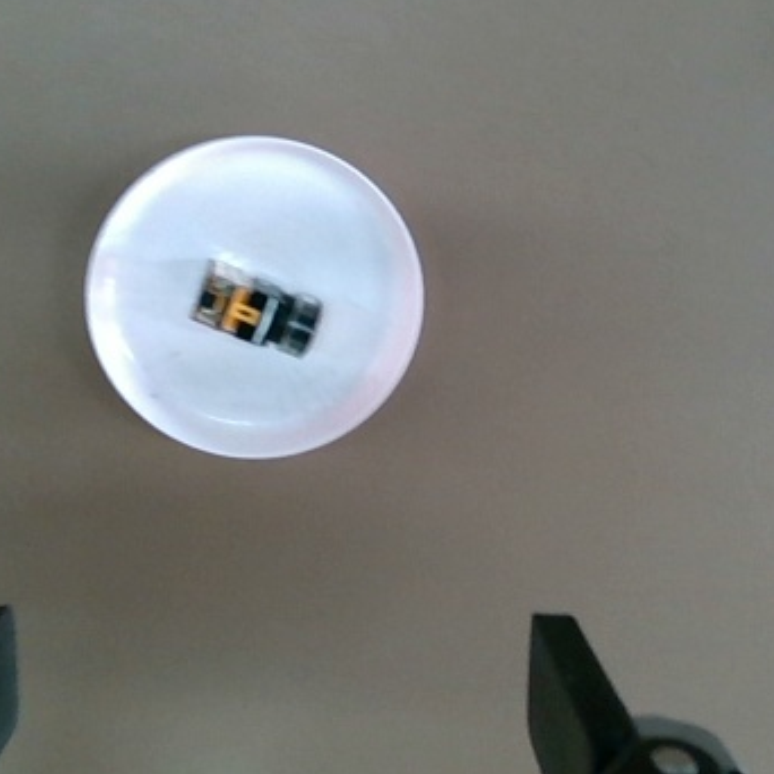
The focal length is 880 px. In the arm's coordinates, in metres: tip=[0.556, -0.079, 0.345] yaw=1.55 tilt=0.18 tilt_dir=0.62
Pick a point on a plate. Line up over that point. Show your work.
Plate: pixel (254, 277)
Spot straight below the gripper: (246, 267)
Offset right in the image ~ 0.005 m
Offset up in the image ~ -0.006 m
Image right, in the arm's axes = (cos(yaw), sin(yaw)) = (cos(1.55), sin(1.55)) = (0.021, 1.000)
Image up, in the arm's axes = (-sin(yaw), cos(yaw)) = (-1.000, 0.021)
Move = offset right * image right + offset up * image up = 0.005 * (0.021, 1.000) + (-0.006) * (-1.000, 0.021) = (0.006, 0.005) m
Goal = tip + move = (0.556, -0.079) + (0.006, 0.005) = (0.562, -0.074) m
Length of the move = sqrt(0.006**2 + 0.005**2) = 0.008 m
Lined up before moving (within 0.02 m)? 0.008 < 0.02, so yes
